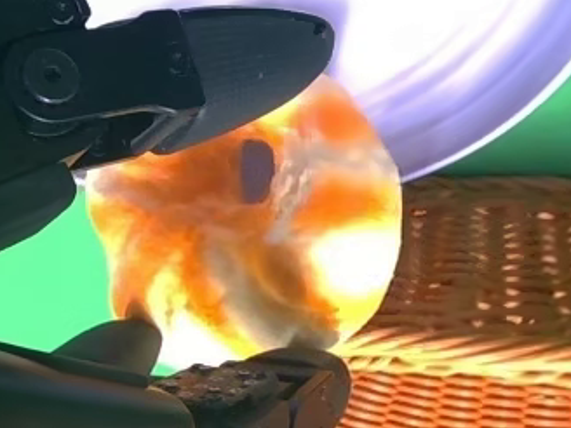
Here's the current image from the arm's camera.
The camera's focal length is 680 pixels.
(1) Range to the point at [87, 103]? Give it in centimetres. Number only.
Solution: 8
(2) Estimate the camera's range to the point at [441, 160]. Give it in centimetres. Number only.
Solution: 21
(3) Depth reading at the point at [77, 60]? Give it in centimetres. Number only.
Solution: 8
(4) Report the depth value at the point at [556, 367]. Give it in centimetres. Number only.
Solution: 19
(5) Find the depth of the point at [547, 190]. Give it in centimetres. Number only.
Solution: 26
